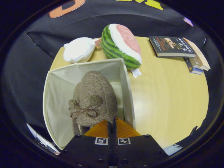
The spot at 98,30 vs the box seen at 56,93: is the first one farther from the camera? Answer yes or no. yes
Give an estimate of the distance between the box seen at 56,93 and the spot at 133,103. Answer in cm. 25.9 cm
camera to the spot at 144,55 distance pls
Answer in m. 0.327 m
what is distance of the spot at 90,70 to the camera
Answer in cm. 17.0 cm
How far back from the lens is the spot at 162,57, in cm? 30.5 cm
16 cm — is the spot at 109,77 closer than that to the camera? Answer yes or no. no
